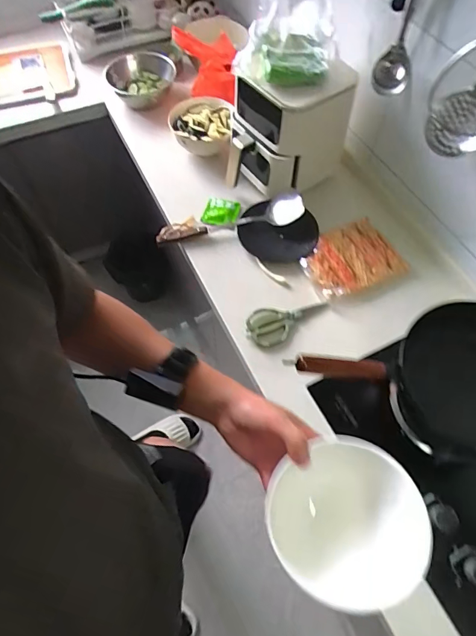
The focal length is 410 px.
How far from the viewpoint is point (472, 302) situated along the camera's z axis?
81.5 cm

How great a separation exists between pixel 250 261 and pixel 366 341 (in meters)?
0.35

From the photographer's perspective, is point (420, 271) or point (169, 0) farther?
point (169, 0)

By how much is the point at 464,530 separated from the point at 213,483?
36.04 inches

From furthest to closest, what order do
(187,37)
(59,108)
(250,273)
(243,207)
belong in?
(59,108)
(187,37)
(243,207)
(250,273)

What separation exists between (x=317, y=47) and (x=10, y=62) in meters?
1.30

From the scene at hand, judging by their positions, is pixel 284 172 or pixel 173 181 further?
pixel 173 181

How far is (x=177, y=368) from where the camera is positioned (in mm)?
522

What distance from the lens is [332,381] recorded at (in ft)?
3.57

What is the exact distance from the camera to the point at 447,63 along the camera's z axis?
768 mm

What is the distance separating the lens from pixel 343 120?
1057mm

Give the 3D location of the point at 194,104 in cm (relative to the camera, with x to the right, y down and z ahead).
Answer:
(-13.7, -67.0, 130.1)

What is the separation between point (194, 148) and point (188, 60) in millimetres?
570

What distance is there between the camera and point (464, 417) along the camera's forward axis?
83.4 cm

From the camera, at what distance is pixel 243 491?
61.24 inches

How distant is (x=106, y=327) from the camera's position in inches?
20.50

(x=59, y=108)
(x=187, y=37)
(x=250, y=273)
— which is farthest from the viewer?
(x=59, y=108)

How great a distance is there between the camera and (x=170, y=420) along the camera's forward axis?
5.371 ft

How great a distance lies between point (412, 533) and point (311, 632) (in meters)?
1.22

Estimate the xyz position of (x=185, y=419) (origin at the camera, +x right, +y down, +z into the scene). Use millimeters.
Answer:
(-207, 400, 1640)

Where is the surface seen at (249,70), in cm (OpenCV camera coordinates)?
(2.8, -57.8, 96.9)

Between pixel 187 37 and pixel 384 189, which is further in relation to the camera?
pixel 187 37

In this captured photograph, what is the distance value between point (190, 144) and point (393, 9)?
2.012 ft
